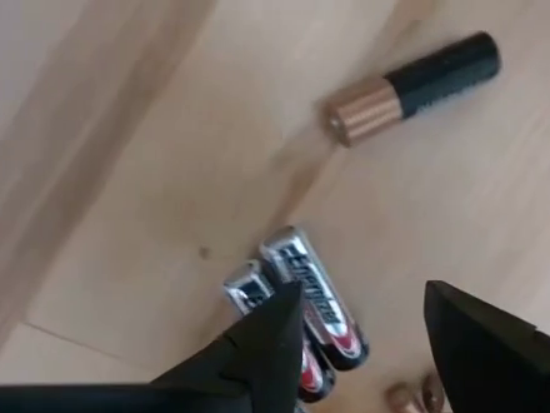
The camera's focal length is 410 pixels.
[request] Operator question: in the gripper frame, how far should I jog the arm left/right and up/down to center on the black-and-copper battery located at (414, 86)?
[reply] Right by 1.3 centimetres, up by 5.3 centimetres.
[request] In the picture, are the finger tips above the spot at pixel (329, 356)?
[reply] Yes.
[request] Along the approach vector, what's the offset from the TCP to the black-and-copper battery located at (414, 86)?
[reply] 1.7 centimetres.
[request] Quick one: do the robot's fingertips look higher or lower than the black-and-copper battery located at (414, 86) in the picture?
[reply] Lower.
